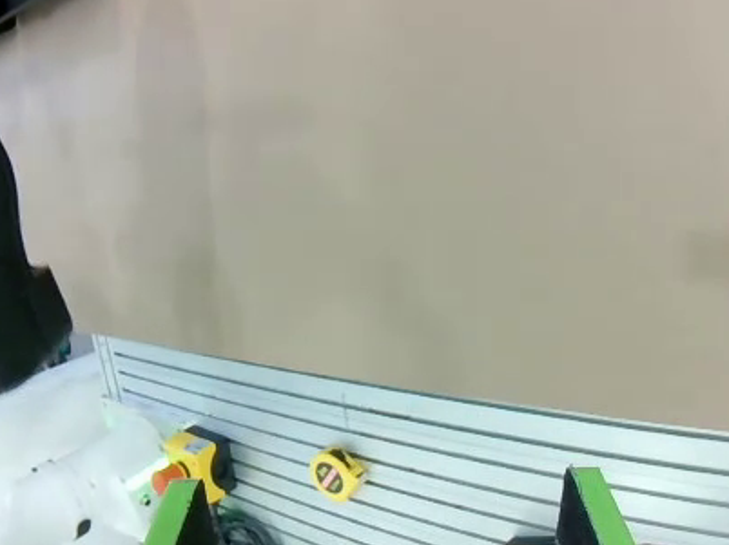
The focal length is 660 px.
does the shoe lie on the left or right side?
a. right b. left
b

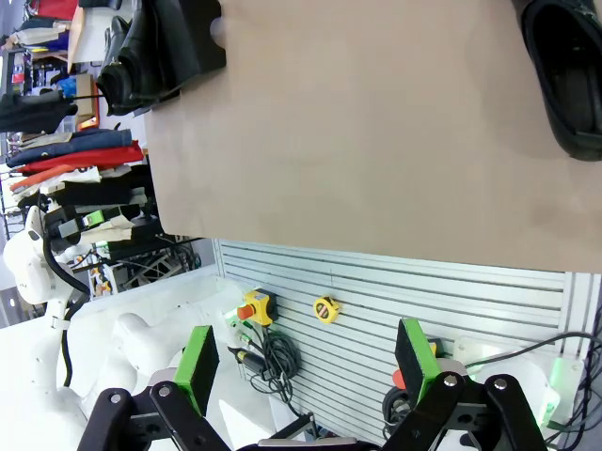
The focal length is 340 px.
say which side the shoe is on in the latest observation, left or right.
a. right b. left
b

